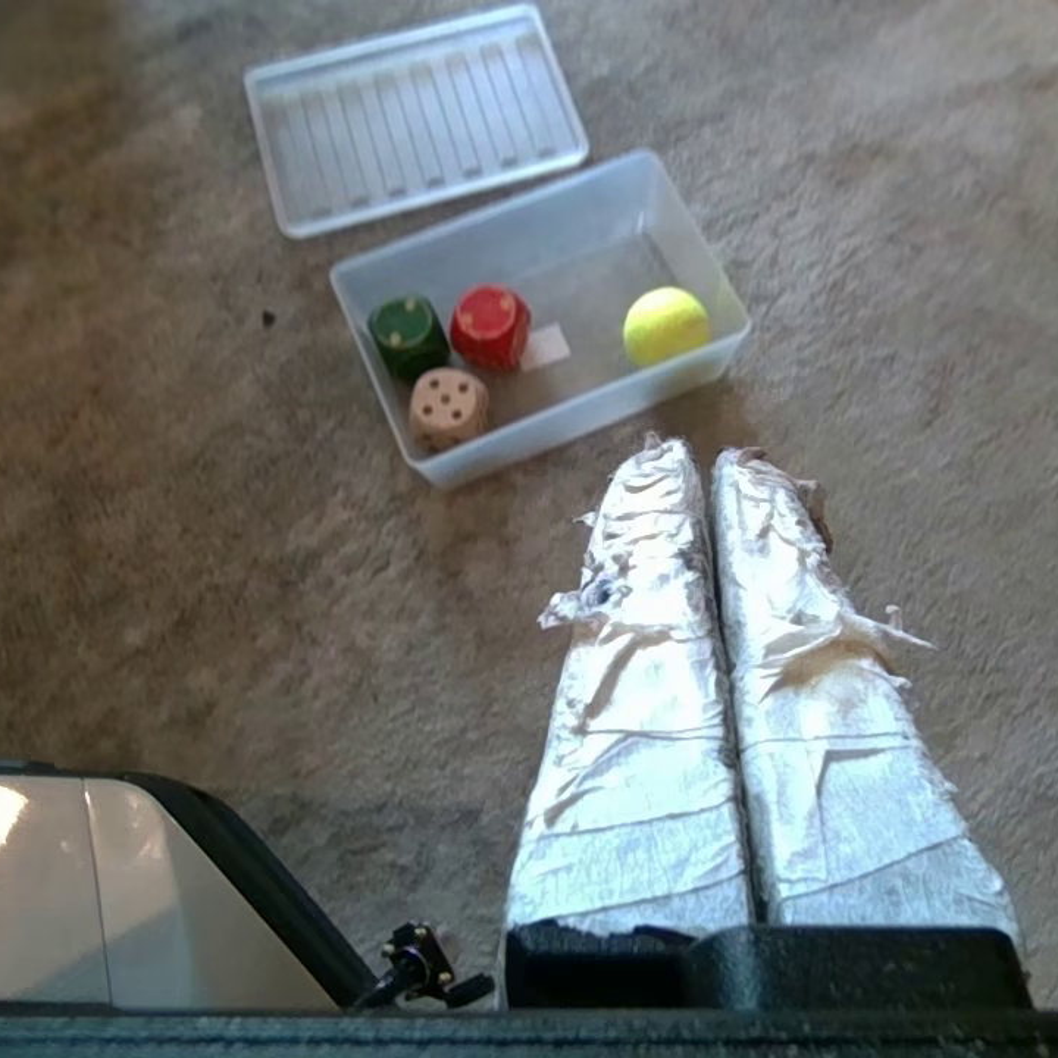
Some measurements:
the beige die at pixel <448, 409> est. width ... 6 centimetres
the green die at pixel <404, 334> camera range ... 71 centimetres
the red die at pixel <491, 326> range from camera ... 71 centimetres
front-most of the beige die at pixel <448, 409>, the flat ribbed lid at pixel <413, 119> ... the beige die
